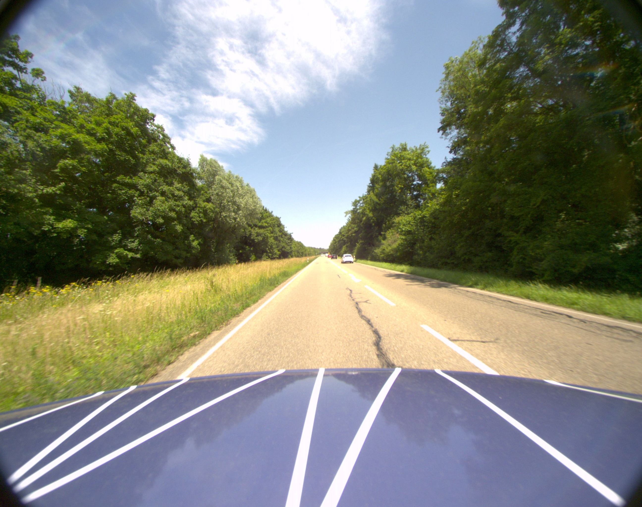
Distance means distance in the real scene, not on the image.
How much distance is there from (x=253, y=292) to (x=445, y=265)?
47.7ft

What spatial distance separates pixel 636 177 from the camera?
12465 mm

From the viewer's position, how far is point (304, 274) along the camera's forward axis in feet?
61.0

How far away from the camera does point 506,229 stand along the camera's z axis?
11.9 m

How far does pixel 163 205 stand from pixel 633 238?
87.8 ft

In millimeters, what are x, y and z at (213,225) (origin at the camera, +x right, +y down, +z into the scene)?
(-15828, -4506, 32896)

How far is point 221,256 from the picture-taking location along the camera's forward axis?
32.4 metres

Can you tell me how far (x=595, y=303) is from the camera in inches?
228

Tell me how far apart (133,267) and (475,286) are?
32787 millimetres

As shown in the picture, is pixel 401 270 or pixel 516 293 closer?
pixel 516 293

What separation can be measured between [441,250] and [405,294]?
43.4 ft

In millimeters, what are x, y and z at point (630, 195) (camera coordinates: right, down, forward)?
(14523, -2851, 10627)

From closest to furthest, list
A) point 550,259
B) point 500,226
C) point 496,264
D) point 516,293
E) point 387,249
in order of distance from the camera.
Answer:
point 516,293 → point 550,259 → point 500,226 → point 496,264 → point 387,249

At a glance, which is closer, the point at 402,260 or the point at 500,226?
the point at 500,226

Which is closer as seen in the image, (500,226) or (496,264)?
(500,226)

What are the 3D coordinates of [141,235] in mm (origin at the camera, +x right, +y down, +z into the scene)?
(-14344, -1608, 17927)

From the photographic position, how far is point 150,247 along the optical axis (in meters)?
17.7

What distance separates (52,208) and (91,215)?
1.96 meters

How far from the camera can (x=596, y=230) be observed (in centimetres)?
908

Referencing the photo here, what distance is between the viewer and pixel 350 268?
23.1 metres

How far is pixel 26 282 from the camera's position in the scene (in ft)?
50.3

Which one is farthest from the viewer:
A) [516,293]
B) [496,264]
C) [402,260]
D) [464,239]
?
[402,260]

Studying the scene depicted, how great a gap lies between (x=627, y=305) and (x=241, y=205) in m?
32.8
